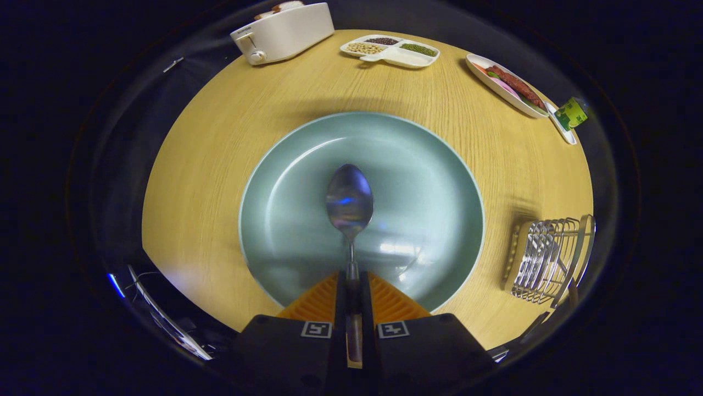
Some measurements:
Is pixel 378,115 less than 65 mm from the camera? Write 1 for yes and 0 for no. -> 0
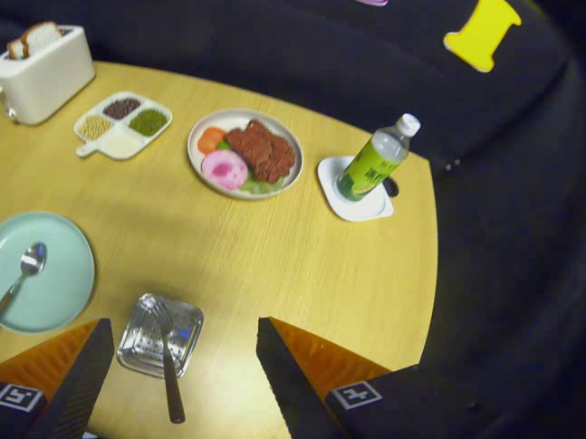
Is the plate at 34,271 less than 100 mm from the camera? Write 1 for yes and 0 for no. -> 0
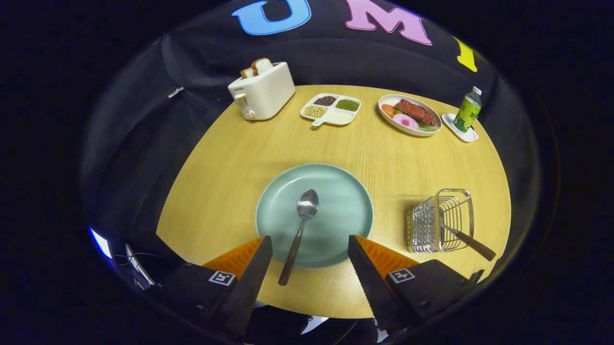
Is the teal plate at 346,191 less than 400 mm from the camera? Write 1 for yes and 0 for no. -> 1
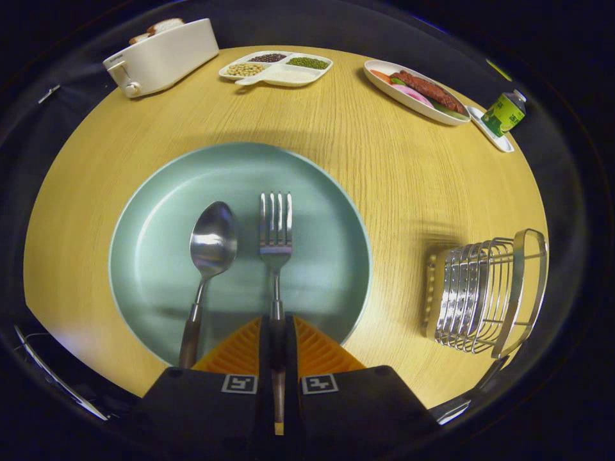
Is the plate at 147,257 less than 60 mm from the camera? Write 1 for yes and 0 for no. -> 0
